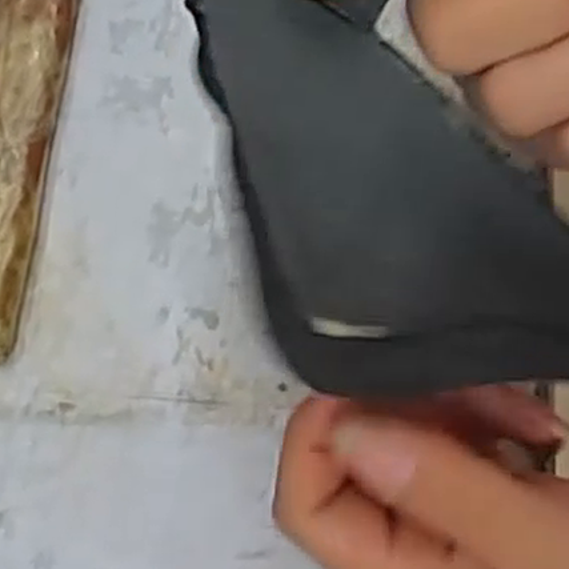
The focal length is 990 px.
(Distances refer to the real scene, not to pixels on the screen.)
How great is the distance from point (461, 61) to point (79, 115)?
0.21 metres

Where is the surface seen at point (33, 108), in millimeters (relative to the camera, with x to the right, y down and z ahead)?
(-97, -68, 381)

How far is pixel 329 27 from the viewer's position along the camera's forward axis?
0.800 ft

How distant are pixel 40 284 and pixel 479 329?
197 millimetres

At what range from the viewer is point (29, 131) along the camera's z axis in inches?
14.96

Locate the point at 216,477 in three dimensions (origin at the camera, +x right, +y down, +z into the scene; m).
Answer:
(-0.026, 0.073, 0.377)

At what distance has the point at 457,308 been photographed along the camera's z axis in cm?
25.7

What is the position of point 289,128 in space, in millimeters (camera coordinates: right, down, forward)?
(1, -39, 246)

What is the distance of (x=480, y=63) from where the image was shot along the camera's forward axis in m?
0.23

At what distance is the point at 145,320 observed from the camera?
1.262 ft

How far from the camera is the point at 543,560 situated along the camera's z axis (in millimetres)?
260

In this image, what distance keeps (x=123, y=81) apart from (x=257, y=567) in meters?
0.20

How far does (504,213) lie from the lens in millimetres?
254

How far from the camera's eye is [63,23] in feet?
1.27

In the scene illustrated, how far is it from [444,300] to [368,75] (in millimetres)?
61

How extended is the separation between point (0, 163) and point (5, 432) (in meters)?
0.10

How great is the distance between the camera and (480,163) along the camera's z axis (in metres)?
0.25
